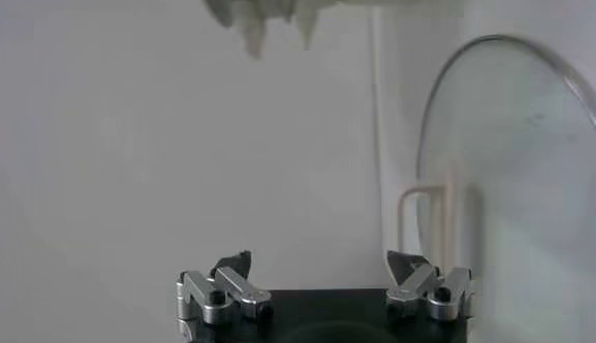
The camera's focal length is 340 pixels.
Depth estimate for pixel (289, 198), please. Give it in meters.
roughly 0.693 meters

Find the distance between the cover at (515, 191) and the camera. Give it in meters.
roughly 0.222 meters

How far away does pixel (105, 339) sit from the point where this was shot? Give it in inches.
roughly 29.9 inches

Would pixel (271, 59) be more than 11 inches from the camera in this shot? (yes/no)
yes

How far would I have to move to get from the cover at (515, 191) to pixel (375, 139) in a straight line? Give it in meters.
roughly 0.448 meters

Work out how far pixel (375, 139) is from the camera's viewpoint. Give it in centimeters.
roughly 66.4 centimeters

